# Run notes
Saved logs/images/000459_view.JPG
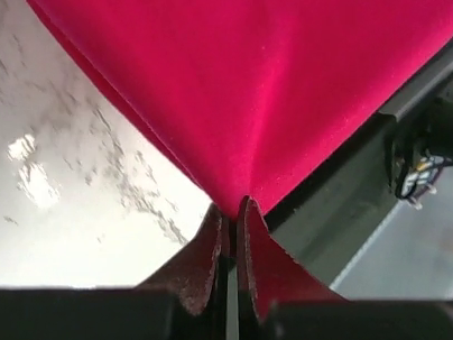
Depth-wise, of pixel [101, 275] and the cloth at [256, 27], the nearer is the cloth at [256, 27].
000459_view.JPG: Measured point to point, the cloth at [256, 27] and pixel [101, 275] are 14 cm apart.
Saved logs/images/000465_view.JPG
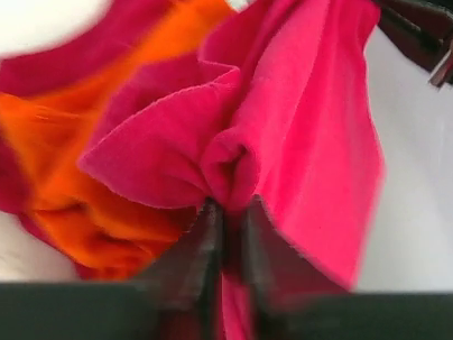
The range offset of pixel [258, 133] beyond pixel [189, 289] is 6 cm.
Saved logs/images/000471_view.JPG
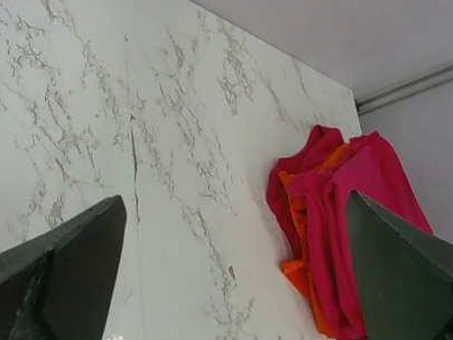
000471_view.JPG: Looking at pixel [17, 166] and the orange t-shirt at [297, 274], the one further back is the orange t-shirt at [297, 274].
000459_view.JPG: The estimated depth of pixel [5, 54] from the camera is 16 cm.
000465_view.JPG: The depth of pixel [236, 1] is 42 cm.
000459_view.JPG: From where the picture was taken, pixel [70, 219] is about 20 cm away.
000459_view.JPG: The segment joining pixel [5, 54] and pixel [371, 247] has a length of 42 cm.
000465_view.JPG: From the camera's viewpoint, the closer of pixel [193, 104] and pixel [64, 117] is pixel [193, 104].
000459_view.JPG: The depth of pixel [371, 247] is 48 cm.
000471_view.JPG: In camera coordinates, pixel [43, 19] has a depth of 36 cm.
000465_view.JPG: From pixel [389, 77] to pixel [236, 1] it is 18 cm.
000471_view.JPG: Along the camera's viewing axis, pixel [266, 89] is 60 cm out.
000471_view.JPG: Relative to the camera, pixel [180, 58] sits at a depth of 48 cm.
